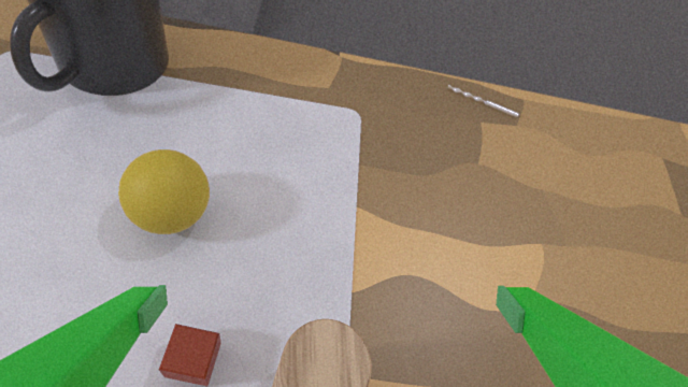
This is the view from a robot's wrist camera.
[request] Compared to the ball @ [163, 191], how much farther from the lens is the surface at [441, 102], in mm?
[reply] Depth difference is 148 millimeters.
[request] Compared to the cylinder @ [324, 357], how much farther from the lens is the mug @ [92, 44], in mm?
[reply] Depth difference is 102 millimeters.
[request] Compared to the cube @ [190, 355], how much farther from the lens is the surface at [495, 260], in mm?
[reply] Depth difference is 93 millimeters.
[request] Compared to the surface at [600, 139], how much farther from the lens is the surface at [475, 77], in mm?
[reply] Depth difference is 1396 millimeters.
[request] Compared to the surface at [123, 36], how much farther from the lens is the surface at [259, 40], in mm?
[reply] Depth difference is 98 millimeters.
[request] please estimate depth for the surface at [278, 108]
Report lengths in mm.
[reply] The surface at [278, 108] sits about 371 millimeters away.
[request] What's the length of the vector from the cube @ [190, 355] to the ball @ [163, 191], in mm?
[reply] Roughly 90 millimeters.
